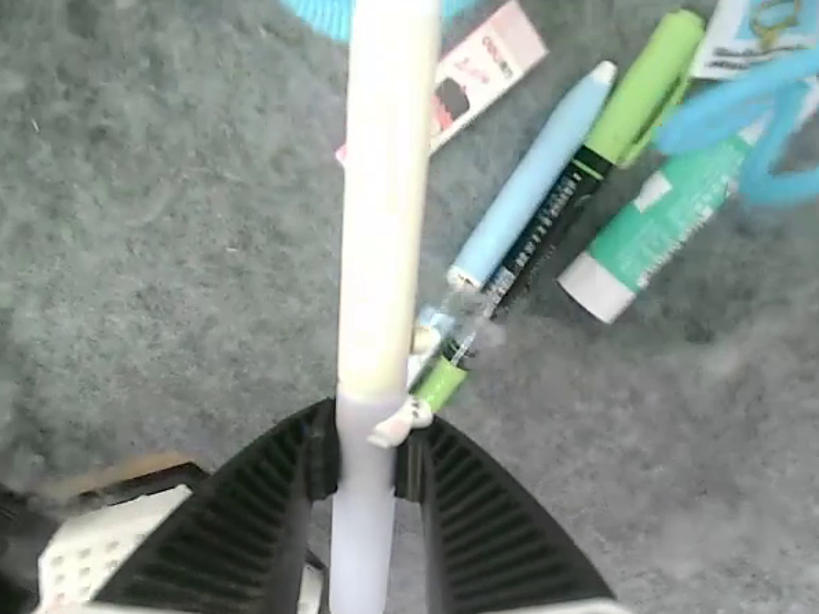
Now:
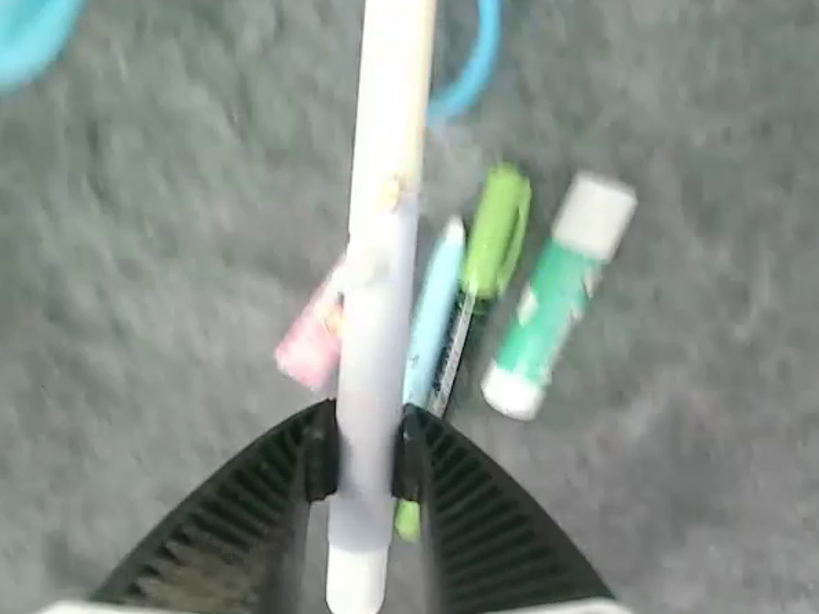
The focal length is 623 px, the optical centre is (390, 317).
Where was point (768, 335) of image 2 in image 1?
out of view
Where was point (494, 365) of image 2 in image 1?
[589, 252]
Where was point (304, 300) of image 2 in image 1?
hidden
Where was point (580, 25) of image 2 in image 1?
out of view
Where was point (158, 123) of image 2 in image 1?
out of view
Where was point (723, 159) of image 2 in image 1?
out of view
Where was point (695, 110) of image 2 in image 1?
out of view
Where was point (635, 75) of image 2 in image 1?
out of view
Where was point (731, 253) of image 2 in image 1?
out of view
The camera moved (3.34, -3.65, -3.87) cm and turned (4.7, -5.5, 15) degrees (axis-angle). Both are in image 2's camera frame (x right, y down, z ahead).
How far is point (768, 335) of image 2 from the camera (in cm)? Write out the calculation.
Match in image 1: out of view, so can't triangulate
Depth by eye ≈ 22.1 cm
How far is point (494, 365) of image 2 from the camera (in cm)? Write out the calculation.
Match in image 1: (589, 252)
Lens distortion: small
Without the rotation = (589, 252) rotated by (-4.7, 5.5, -15) degrees = (637, 243)
Disparity in x = 637 − 494 = 143 px
Pixels from centre = 637 − 390 = 247 px
Depth = (focal length × move right − pixels from centre × move ahead) ÷ disparity = (623 × 3.34 − 247 × (-3.87)) ÷ 143 = (2080.82 − (-955.89)) ÷ 143 = 3036.71 ÷ 143 = 21.2 cm
